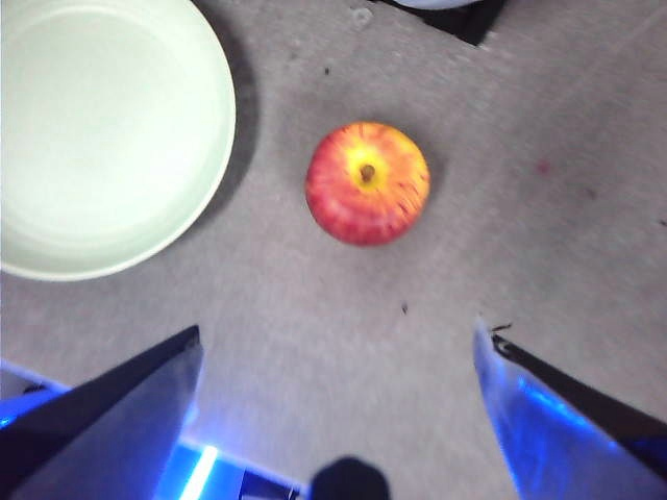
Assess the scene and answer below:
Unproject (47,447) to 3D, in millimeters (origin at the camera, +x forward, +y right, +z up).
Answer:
(69, -43, -29)

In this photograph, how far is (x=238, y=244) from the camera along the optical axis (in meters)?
0.309

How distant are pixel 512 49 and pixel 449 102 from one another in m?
0.057

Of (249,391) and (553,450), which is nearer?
(553,450)

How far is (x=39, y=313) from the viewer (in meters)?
0.300

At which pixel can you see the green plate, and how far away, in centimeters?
(105, 136), 30.4 centimeters

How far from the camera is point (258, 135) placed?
314 millimetres

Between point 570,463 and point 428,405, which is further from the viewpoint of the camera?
point 428,405

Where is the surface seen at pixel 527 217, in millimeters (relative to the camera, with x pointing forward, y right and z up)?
(317, 125, 21)

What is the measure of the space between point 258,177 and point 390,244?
0.322ft

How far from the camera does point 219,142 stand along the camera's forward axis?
0.963 feet

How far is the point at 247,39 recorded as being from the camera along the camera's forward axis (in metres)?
0.317

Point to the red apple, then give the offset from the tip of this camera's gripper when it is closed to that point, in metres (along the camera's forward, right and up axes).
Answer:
(367,182), offset (0.120, 0.014, 0.062)

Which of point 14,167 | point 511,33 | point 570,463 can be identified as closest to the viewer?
point 570,463

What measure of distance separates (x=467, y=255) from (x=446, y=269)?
17 mm

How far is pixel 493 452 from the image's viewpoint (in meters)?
0.308

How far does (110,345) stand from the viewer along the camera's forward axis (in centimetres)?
30.1

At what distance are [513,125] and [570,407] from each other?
0.268 meters

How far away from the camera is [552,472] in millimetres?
94
